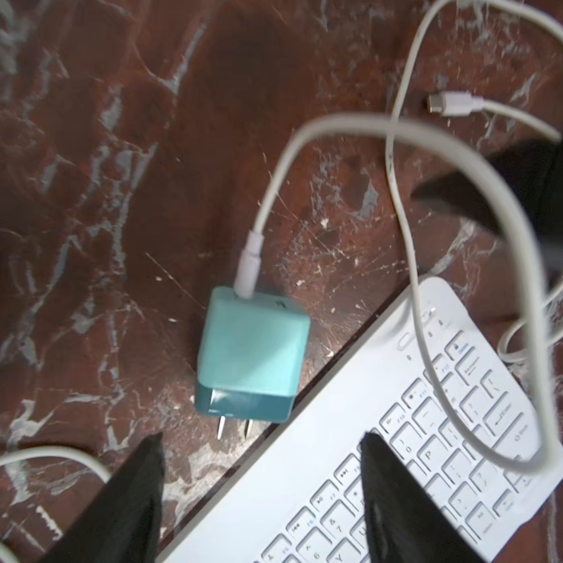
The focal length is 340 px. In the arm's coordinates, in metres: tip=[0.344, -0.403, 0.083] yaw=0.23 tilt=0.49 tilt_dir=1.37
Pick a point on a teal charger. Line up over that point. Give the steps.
Teal charger: pixel (252, 352)
Where the gripper would land: (241, 394)
Error right in the image ≈ 0.004 m
Error up in the image ≈ 0.017 m
Image right, in the arm's axes = (cos(yaw), sin(yaw)) = (cos(0.23), sin(0.23)) = (0.974, 0.228)
Image up, in the arm's axes = (-sin(yaw), cos(yaw)) = (-0.228, 0.974)
Move = error right × image right + error up × image up = 0.004 × (0.974, 0.228) + 0.017 × (-0.228, 0.974) = (0.000, 0.017) m
New position = tip + move = (0.344, -0.403) + (0.000, 0.017) = (0.344, -0.386) m
Distance to move = √(0.000² + 0.017²) = 0.017 m
Lined up to begin with (within 0.02 m)? 0.017 < 0.02, so yes
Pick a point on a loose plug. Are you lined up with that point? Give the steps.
Loose plug: pixel (455, 103)
Where the gripper would land: (241, 394)
Error right in the image ≈ 0.111 m
Error up in the image ≈ 0.122 m
Image right, in the arm's axes = (cos(yaw), sin(yaw)) = (cos(0.23), sin(0.23)) = (0.974, 0.228)
Image up, in the arm's axes = (-sin(yaw), cos(yaw)) = (-0.228, 0.974)
Move = error right × image right + error up × image up = 0.111 × (0.974, 0.228) + 0.122 × (-0.228, 0.974) = (0.080, 0.144) m
New position = tip + move = (0.344, -0.403) + (0.080, 0.144) = (0.424, -0.259) m
Distance to move = √(0.080² + 0.144²) = 0.165 m
Lined up (within 0.02 m)? 0.165 ≥ 0.02, so no
